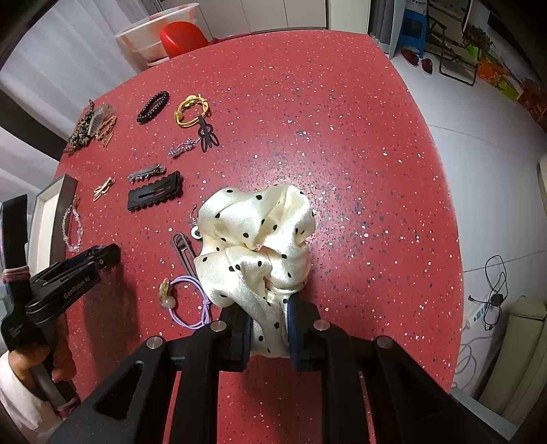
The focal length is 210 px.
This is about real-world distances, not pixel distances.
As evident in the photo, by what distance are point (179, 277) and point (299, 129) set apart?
0.636ft

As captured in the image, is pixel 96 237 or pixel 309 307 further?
pixel 96 237

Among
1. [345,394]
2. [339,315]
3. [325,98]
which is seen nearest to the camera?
[345,394]

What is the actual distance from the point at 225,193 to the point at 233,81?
24.5 cm

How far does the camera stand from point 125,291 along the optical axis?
0.20 m

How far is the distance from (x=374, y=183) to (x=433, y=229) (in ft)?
0.25

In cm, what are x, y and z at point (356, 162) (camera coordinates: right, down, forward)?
(8.7, -6.9, 18.6)

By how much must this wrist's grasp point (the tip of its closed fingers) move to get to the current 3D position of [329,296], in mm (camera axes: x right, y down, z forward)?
(50, 17, 36)

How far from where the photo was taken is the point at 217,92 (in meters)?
0.24

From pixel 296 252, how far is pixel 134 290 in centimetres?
19.9

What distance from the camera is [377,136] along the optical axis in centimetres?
18.9

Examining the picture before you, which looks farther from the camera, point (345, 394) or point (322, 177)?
point (322, 177)

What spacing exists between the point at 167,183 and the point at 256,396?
23.7cm

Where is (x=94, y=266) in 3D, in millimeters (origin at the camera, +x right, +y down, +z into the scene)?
(-161, 31, 145)

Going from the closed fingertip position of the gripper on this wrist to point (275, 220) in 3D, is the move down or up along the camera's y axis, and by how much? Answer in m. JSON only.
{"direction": "up", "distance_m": 0.042}

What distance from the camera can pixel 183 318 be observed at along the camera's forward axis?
0.18 meters

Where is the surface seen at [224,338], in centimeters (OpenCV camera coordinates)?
(-1.6, 4.0, 7.2)

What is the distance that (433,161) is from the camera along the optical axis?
0.564ft

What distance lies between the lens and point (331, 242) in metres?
0.17

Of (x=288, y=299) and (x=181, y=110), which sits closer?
(x=288, y=299)

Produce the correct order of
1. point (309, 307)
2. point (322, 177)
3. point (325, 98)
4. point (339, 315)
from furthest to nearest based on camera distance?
point (325, 98), point (322, 177), point (339, 315), point (309, 307)

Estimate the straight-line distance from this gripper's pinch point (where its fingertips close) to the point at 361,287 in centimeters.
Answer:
8.5

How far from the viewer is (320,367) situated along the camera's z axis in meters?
0.06

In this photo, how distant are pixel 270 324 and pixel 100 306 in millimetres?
255

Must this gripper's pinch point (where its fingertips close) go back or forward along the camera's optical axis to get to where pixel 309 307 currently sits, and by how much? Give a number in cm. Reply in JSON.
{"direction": "back", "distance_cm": 4.1}

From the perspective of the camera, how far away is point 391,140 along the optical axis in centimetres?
18.5

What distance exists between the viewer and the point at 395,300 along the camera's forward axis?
15.3 cm
